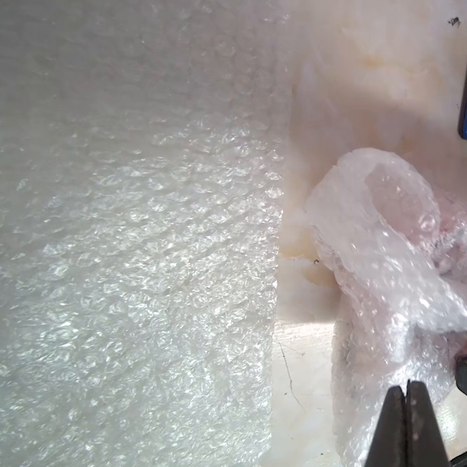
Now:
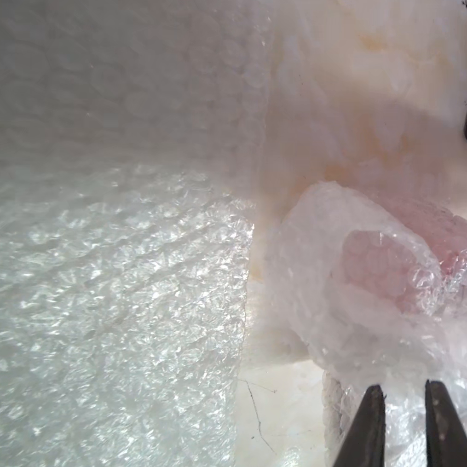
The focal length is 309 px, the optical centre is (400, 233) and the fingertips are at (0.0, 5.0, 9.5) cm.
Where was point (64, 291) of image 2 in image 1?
[150, 257]
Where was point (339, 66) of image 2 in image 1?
[346, 83]
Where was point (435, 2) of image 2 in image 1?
[424, 24]
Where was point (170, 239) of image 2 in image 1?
[221, 220]
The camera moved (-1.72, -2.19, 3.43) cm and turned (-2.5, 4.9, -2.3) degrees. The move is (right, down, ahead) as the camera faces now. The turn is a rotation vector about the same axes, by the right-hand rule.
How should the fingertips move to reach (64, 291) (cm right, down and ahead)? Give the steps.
In image 1: (150, 257)
Lens distortion: small
Corrected for the turn = (150, 257) rotated by (2.5, -4.9, 2.3) degrees = (103, 233)
Disparity in y = 233 − 291 = -58 px
Pixels from centre = 233 − 233 = 0 px
Depth = (focal length × move down − pixels from centre × move ahead) ÷ disparity = (309 × (-2.19) − 0 × 3.43) ÷ (-58) = (-676.71 − 0) ÷ (-58) = -676.71 ÷ (-58) = 11.7 cm
Right of the camera = (x − centre x) × depth ÷ focal length = (64 − 400) × 11.7 ÷ 309 = -12.7 cm
Down from the camera = (y − centre y) × depth ÷ focal length = (291 − 233) × 11.7 ÷ 309 = 2.2 cm
Offset = (right, down, depth) − fingertips = (-12.7, 2.2, 11.7) − (0.0, 5.0, 9.5) = (-12.7, -2.8, 2.2) cm
Between the fingers? no
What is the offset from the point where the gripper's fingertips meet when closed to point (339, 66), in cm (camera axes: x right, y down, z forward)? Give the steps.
In image 1: (346, 83)
Lens distortion: small
Corrected for the turn = (346, 83) rotated by (2.5, -4.9, 2.3) degrees = (323, 60)
Disparity in x = 323 − 339 = -16 px
Pixels from centre = 323 − 400 = -77 px
Depth = (focal length × move right − pixels from centre × move ahead) ÷ disparity = (309 × (-1.72) − (-77) × 3.43) ÷ (-16) = (-531.48 − (-264.11)) ÷ (-16) = -267.37 ÷ (-16) = 16.7 cm
Right of the camera ≈ -3.3 cm
Down from the camera ≈ -8.4 cm
Offset = (right, down, depth) − fingertips = (-3.3, -8.4, 16.7) − (0.0, 5.0, 9.5) = (-3.3, -13.4, 7.2) cm
Between the fingers? no
